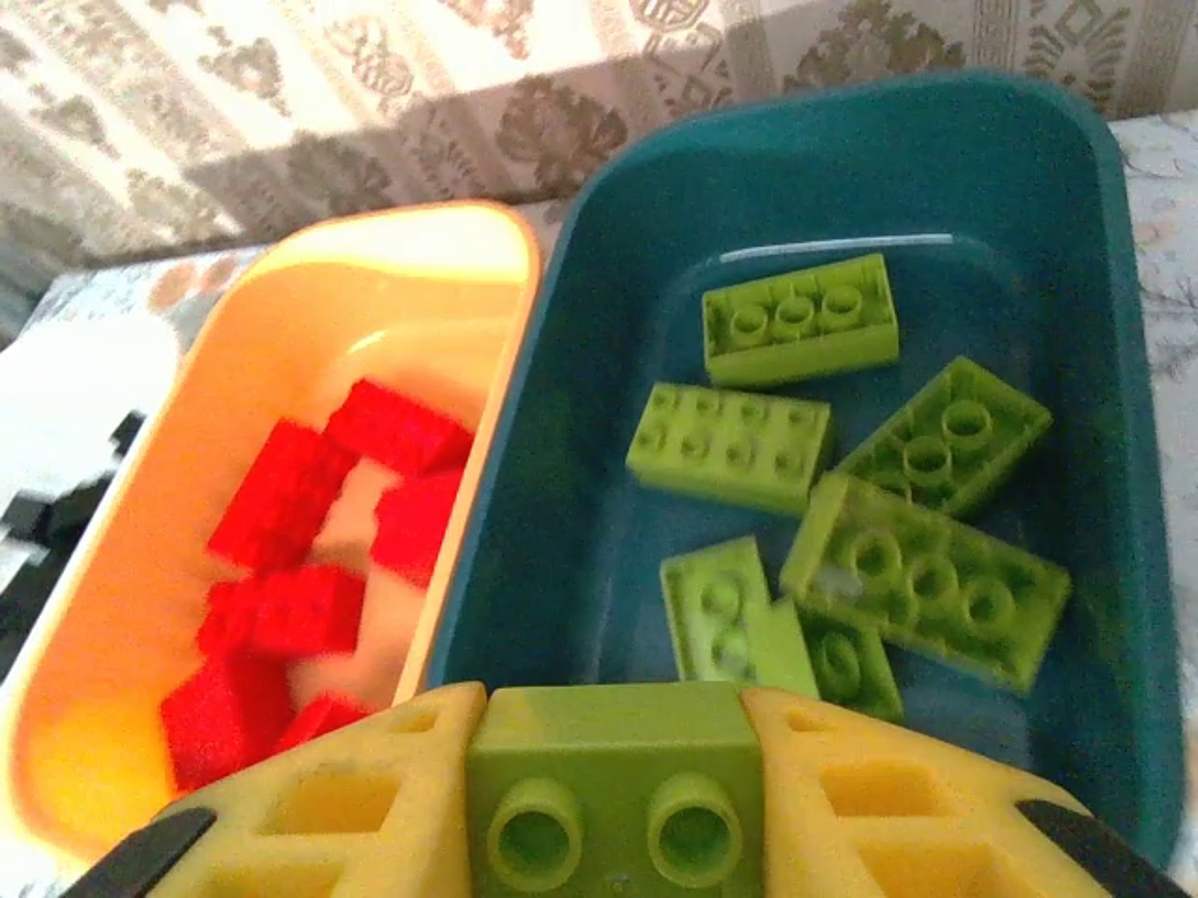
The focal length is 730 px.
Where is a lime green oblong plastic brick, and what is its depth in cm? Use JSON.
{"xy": [809, 322], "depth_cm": 25.0}
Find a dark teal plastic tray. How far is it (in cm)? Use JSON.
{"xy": [983, 178], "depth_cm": 23.1}
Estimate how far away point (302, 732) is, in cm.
23.4
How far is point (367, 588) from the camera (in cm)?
29.0
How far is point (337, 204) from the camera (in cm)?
43.0
